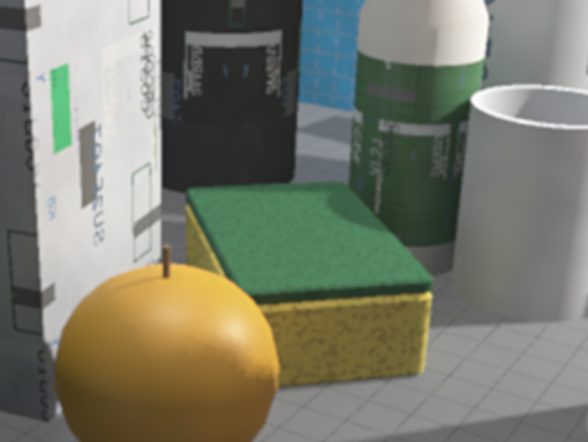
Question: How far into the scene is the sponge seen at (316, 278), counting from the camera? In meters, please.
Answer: approx. 0.402 m

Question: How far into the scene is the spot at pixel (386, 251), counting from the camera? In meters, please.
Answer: approx. 0.429 m

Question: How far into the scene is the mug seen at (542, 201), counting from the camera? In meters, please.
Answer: approx. 0.453 m

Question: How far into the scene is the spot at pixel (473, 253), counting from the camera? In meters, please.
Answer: approx. 0.478 m

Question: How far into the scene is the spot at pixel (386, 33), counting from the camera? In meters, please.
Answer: approx. 0.477 m

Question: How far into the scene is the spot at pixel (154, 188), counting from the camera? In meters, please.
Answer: approx. 0.433 m

